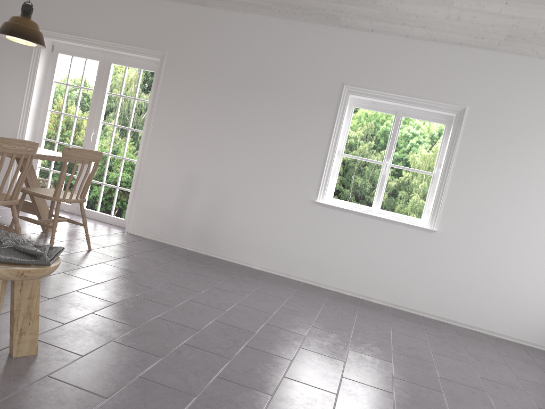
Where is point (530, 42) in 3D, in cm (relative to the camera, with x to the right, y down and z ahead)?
(235, -147, 429)

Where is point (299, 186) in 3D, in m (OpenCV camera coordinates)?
(0.28, -0.19, 4.95)

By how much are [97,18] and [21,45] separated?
1.06m

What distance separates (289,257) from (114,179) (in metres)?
2.36

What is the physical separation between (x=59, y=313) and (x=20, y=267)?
35.2 inches

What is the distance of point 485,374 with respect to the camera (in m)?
3.39

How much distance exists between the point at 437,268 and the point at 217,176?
2.47 m

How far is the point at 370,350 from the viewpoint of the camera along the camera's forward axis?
3338 millimetres

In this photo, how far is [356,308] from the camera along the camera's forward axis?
4.41m

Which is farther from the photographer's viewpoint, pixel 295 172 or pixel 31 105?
pixel 31 105

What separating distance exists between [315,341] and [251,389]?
98 centimetres

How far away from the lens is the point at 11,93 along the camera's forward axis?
5756mm

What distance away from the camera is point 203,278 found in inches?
166

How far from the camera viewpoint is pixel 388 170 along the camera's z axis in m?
4.92

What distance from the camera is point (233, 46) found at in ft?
16.7

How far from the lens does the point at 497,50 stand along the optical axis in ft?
14.6

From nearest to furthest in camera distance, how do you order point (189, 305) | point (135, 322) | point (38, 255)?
point (38, 255) < point (135, 322) < point (189, 305)

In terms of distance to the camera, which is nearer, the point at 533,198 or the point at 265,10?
the point at 533,198

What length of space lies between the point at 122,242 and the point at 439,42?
3745mm

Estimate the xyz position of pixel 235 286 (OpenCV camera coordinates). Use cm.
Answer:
(-33, 73, 419)

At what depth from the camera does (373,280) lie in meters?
4.79

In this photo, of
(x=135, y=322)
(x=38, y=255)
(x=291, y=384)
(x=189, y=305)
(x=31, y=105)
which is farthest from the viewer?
(x=31, y=105)

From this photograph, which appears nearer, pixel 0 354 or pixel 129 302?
pixel 0 354
